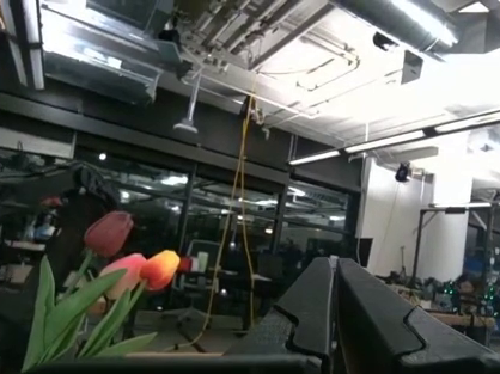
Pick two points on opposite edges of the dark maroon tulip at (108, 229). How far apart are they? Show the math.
Actual span: about 3.3 cm
Edges: (98, 219), (122, 244)
Apparent span = sqrt((122 - 98)^2 + (244 - 219)^2) = 35 px
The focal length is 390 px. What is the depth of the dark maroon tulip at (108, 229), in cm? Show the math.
Depth = focal length * actual span / apparent span = 390 * 3.3 / 35 = 36.8 cm
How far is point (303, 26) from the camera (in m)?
3.066
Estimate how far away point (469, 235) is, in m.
4.979
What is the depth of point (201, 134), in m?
4.803
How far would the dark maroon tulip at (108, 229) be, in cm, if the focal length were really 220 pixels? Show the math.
Depth = focal length * actual span / apparent span = 220 * 3.3 / 35 = 20.7 cm
